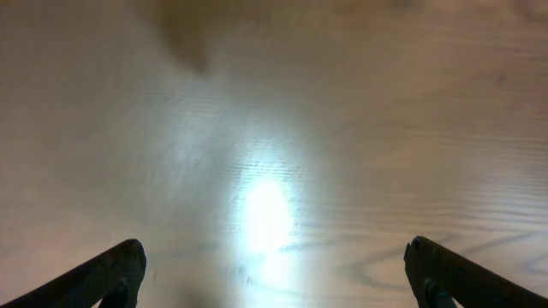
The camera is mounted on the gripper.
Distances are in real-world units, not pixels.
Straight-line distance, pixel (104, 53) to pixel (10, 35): 4.5 cm.
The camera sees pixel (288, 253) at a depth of 24.1 cm.
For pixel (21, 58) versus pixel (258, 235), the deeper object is pixel (258, 235).
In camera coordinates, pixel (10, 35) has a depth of 14.5 cm.
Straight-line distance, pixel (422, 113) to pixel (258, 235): 15.5 cm.
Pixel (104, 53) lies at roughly 15.4 cm from the camera.
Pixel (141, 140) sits 18.0 cm from the camera.
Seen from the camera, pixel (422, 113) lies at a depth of 19.5 cm.
